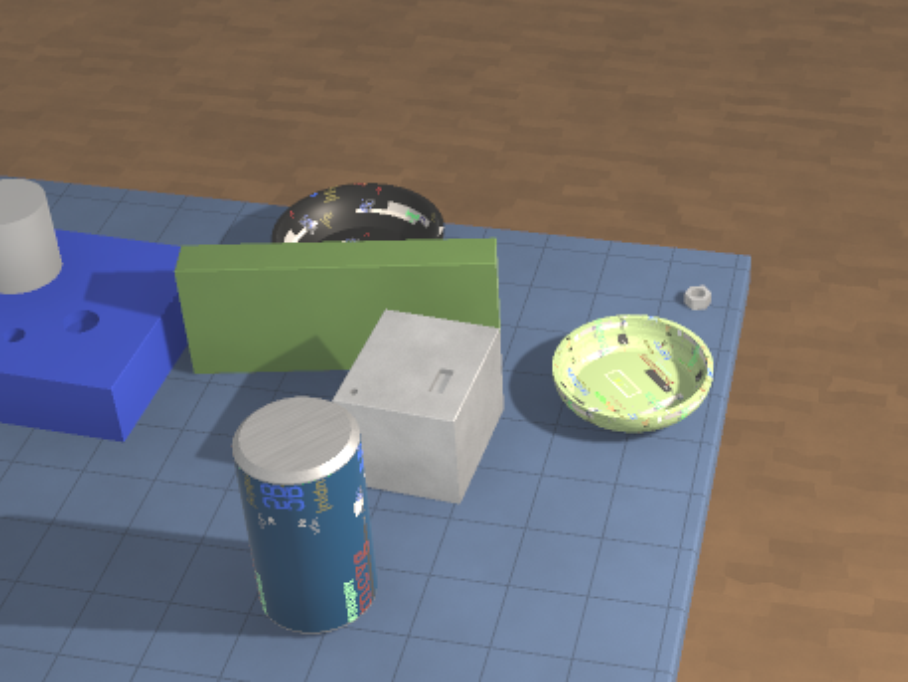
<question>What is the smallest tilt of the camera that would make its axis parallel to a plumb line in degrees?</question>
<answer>51</answer>
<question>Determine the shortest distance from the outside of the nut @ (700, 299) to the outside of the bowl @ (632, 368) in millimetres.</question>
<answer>50</answer>
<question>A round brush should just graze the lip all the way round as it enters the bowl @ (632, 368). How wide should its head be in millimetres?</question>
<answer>95</answer>
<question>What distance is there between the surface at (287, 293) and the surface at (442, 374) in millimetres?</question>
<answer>128</answer>
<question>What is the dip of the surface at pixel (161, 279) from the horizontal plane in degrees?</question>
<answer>0</answer>
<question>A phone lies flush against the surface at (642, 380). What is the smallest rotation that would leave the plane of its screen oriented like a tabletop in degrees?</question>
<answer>0</answer>
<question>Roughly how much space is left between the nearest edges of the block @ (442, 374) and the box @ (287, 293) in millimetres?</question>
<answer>20</answer>
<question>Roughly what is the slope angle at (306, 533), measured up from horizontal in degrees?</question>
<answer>90</answer>
